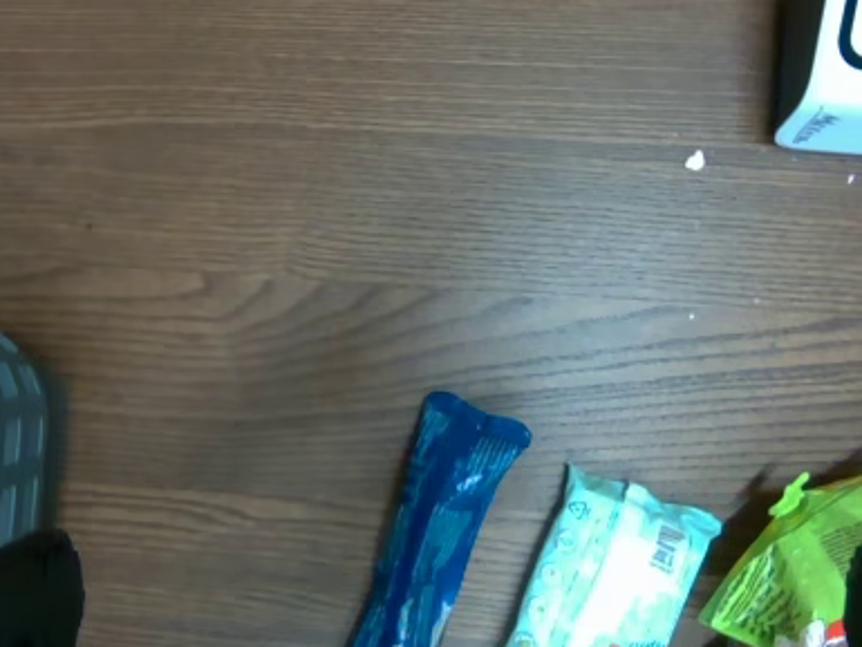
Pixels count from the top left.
Give the lateral move that would center the gripper on the teal packet at pixel (625, 545). Measure in cm. 8.9 right
Would the gripper still be short of the long blue packet at pixel (473, 444) after advancing 30 cm in the direction it points? No.
Sideways distance, fingertips to the long blue packet at pixel (473, 444) in cm? 1.0 right
By how much should the gripper move forward to bring its tips level with the teal packet at pixel (625, 545) in cm? 21.3
